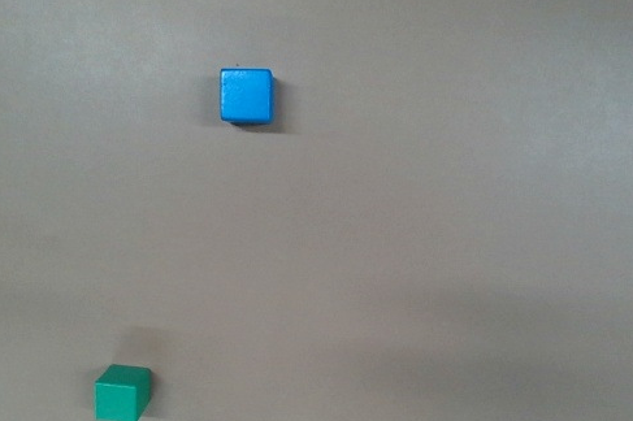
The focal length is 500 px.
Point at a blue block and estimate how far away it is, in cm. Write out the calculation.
Location: (245, 86)
Opposite edges: (247, 68), (247, 124)
Apparent size = 124 - 68 = 56 px
True size ≈ 5.3 cm
Distance from the camera = focal length × true size / apparent size = 500 × 5.3 / 56 = 47.3 cm
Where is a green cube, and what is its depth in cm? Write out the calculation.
Location: (124, 387)
Opposite edges: (95, 390), (150, 397)
Apparent size = √((150 - 95)² + (397 - 390)²) = 55 px
True size ≈ 6.4 cm
Distance from the camera = focal length × true size / apparent size = 500 × 6.4 / 55 = 58.2 cm
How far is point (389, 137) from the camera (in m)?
0.55
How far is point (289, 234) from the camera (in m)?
0.57
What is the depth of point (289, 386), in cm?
61.8
